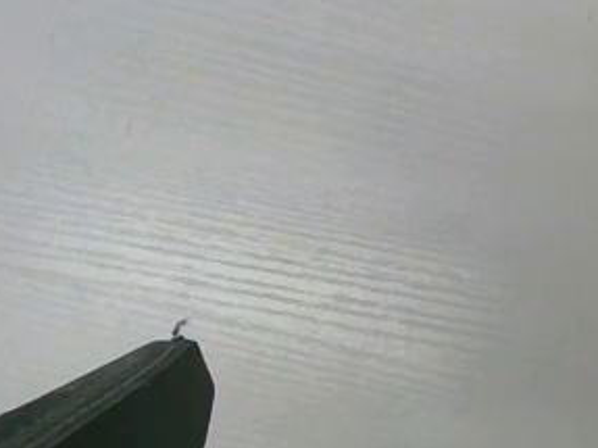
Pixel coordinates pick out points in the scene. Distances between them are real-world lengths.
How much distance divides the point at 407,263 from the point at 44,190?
12.1 centimetres

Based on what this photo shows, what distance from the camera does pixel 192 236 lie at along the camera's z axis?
1.032 feet

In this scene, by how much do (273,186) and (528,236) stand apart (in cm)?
9.1

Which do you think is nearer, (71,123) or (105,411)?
(105,411)

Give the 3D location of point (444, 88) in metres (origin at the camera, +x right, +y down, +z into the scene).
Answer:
(0.054, -0.049, 0.327)

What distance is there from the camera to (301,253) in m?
0.314

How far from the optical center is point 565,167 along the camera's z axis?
323 millimetres

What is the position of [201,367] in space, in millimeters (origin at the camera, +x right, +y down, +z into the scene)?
(-15, 24, 153)

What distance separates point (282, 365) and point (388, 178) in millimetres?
74

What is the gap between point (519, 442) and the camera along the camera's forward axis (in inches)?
11.94

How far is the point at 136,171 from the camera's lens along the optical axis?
319 millimetres

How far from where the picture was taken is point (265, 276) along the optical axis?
313 millimetres

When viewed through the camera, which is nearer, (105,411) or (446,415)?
(105,411)

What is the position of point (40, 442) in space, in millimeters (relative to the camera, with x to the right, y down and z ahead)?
(-27, 24, 105)

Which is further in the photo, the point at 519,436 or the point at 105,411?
the point at 519,436

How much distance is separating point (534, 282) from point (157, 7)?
162 mm

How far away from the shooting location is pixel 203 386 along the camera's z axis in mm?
154

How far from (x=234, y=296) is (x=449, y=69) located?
0.112 metres

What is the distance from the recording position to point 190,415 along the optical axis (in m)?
0.147

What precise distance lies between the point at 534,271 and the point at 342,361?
0.075 m

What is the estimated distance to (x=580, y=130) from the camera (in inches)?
12.82
